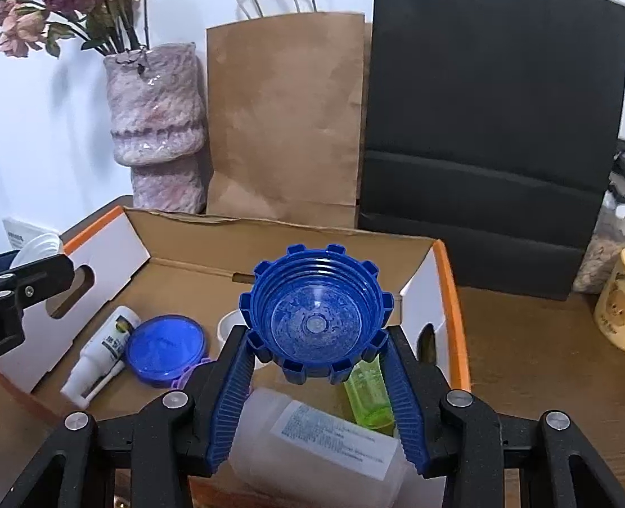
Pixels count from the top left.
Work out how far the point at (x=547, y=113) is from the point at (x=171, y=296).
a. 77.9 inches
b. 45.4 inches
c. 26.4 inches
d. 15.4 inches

d. 15.4 inches

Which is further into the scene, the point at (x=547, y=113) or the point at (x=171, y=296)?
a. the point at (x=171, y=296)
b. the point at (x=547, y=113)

a. the point at (x=171, y=296)

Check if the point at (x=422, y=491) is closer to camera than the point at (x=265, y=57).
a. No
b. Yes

b. Yes

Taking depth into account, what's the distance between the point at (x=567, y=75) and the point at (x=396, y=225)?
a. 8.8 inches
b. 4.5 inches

a. 8.8 inches

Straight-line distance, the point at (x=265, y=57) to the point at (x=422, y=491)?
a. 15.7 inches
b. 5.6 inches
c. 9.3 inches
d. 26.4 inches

a. 15.7 inches

